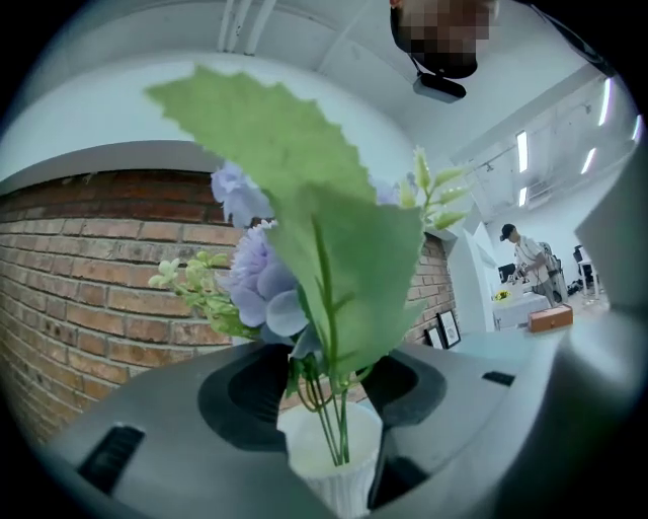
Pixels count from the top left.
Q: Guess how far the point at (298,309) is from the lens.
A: approx. 7.5 centimetres
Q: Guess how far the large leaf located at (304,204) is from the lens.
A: approx. 5.7 centimetres
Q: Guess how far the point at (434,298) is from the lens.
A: approx. 72.7 centimetres
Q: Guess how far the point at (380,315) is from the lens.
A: approx. 6.4 centimetres
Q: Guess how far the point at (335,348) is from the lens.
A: approx. 7.0 centimetres
